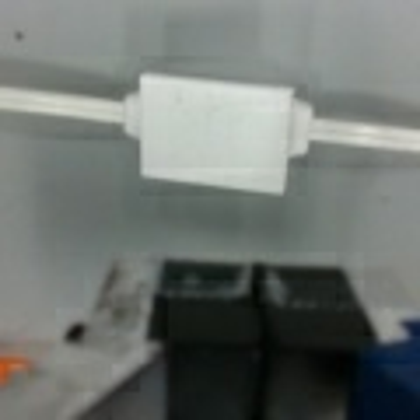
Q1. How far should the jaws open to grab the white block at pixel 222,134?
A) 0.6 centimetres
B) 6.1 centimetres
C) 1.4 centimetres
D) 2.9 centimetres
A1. D)

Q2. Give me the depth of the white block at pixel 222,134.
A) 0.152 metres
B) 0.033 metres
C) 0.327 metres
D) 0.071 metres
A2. A)

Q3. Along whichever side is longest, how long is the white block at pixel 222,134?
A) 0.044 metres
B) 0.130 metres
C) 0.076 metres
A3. A)

